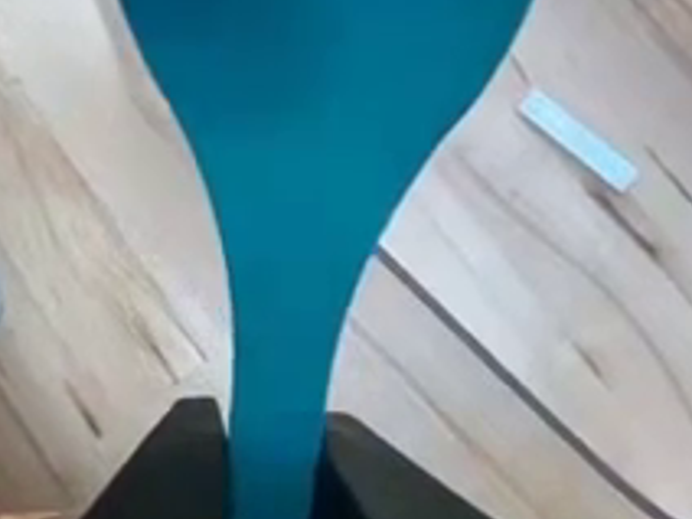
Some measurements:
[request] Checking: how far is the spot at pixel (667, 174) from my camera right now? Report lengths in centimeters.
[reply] Estimated at 33.5 cm.
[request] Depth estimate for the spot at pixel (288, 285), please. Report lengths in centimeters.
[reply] Roughly 9.0 cm from the viewpoint.
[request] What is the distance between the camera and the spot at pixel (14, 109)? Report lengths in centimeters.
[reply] The camera is 31.5 cm from the spot at pixel (14, 109).
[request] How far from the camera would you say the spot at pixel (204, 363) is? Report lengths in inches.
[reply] 11.8 in, roughly.
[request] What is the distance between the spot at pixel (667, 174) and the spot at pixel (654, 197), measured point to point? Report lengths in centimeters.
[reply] Somewhere around 0.9 cm.
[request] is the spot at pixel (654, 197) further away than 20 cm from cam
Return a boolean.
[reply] true
